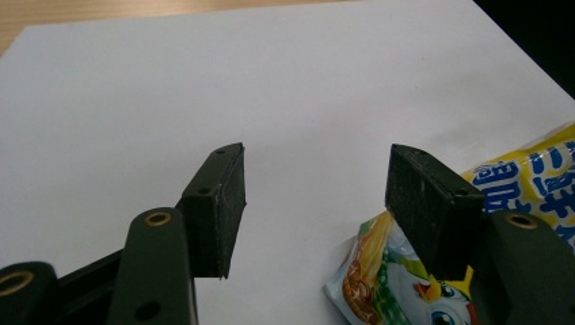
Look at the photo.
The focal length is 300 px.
<question>is point x=381, y=263 behind the pouch at x=529, y=176 depth-wise</question>
<answer>Yes.</answer>
<question>Tell me if point x=76, y=46 is beyond 10 centimeters from the camera.</question>
<answer>Yes.</answer>
<question>Any idea how far point x=258, y=164 is from the pouch at x=529, y=176 in cm?</question>
<answer>17.5 centimeters.</answer>
<question>Depth of point x=365, y=137 from the viewer in cm?</question>
<answer>30.1 centimeters.</answer>
